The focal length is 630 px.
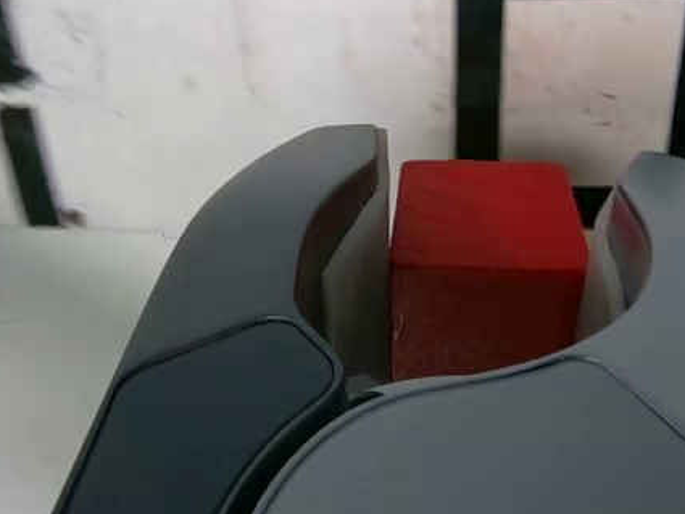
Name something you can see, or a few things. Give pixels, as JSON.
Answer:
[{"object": "red cube", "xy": [485, 260]}]

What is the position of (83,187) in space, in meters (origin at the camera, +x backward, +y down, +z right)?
(-0.275, -0.030, -0.112)

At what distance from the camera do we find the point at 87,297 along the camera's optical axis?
0.302m

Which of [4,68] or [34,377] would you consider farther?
[34,377]

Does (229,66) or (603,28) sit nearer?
(603,28)

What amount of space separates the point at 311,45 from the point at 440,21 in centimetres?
4.8

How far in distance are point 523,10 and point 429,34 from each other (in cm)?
3.4

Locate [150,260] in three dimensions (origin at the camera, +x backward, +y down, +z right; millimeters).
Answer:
(-286, 1, -86)

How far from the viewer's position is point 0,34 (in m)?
0.249

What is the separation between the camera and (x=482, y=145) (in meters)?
0.237

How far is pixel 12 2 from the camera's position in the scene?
243 mm

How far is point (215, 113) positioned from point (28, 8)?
3.26 inches

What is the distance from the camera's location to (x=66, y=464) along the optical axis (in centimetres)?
35.8

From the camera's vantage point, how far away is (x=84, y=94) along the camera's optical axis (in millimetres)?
255

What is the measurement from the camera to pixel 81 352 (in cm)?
31.8

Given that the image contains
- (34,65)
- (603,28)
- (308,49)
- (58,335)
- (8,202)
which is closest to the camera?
(603,28)

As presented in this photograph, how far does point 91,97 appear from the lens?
0.255 metres

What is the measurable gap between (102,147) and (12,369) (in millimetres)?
141
